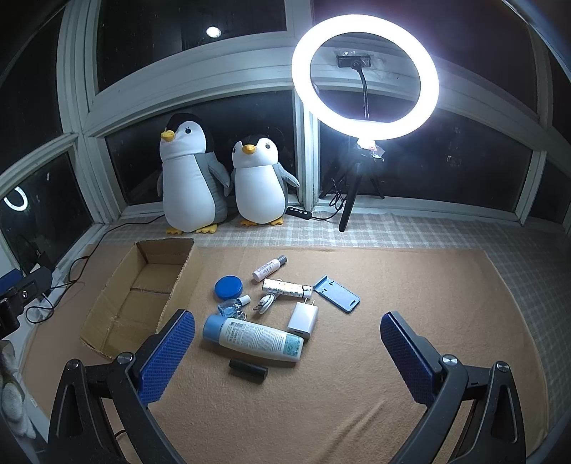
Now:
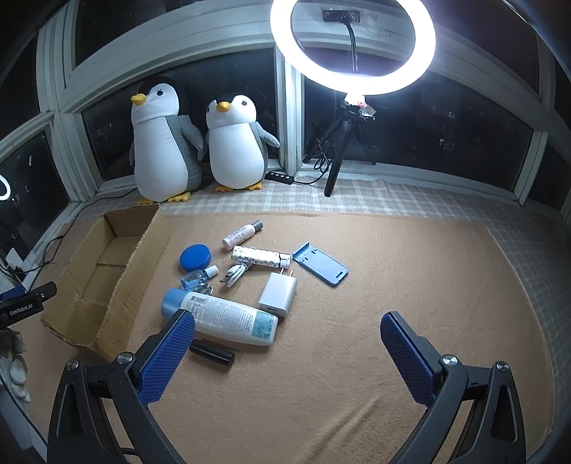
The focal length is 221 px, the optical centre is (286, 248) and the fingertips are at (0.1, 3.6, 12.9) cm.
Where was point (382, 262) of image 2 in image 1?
[388, 291]
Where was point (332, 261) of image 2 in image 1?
[346, 292]
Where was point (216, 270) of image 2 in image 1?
[249, 299]
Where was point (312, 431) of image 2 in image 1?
[330, 429]
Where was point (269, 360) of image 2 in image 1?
[296, 373]
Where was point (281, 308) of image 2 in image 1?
[306, 331]
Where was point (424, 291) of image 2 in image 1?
[424, 315]
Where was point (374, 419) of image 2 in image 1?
[380, 419]
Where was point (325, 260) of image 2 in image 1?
[341, 291]
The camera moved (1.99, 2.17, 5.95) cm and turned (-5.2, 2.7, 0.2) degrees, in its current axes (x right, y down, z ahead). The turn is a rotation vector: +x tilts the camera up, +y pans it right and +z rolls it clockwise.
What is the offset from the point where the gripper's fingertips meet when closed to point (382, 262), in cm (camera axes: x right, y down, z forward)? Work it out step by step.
In image 1: (388, 291)
Lens distortion: small
With the camera's turn undone = (388, 291) rotated by (5.2, -2.7, -0.2) degrees = (374, 270)
Parallax in x = 374 − 382 = -8 px, too small to triangulate
Depth ≈ 31.1 cm
Right of the camera ≈ 14.4 cm
Down from the camera ≈ 2.2 cm
Offset = (right, down, depth) − fingertips = (14.4, 2.2, 31.1) − (0.1, 3.6, 12.9) = (14.3, -1.4, 18.2) cm
Would the fingertips close on that exact spot? no
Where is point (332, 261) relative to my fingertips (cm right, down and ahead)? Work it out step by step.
In image 1: (346, 292)
Lens distortion: too large to triangulate
Depth ≈ 31.1 cm
Right of the camera ≈ 6.6 cm
Down from the camera ≈ 2.0 cm
Offset = (right, down, depth) − fingertips = (6.6, 2.0, 31.1) − (0.1, 3.6, 12.9) = (6.5, -1.6, 18.2) cm
Would the fingertips close on that exact spot? no
